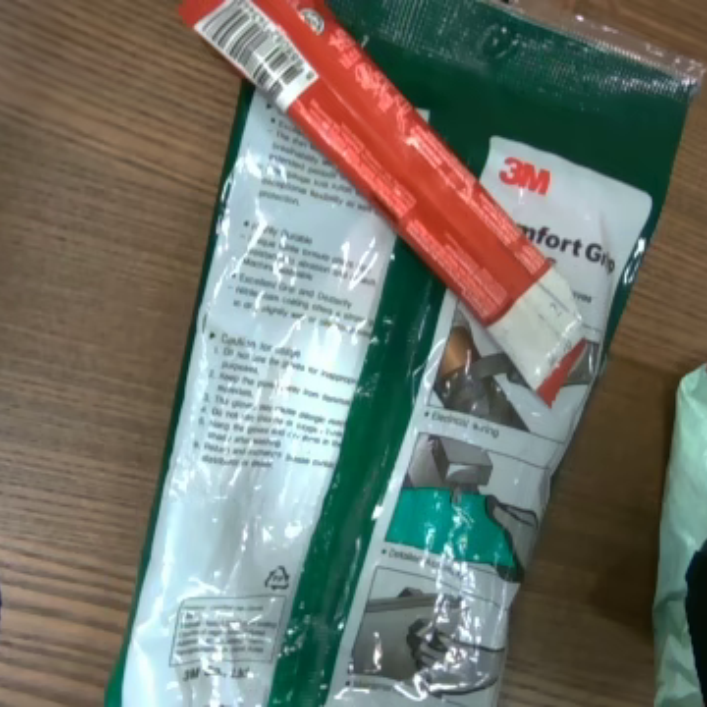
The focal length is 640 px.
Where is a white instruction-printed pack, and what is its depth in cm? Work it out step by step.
Position in the image: (370, 442)
Opposite edges: (193, 328), (577, 420)
Apparent span = √((577 − 193)² + (420 − 328)²) = 395 px
Physical span ≈ 12.2 cm
Depth = focal length × physical span / apparent span = 640 × 12.2 / 395 = 19.8 cm
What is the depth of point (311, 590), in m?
0.205
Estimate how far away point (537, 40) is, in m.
0.198
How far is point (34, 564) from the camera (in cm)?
19.7
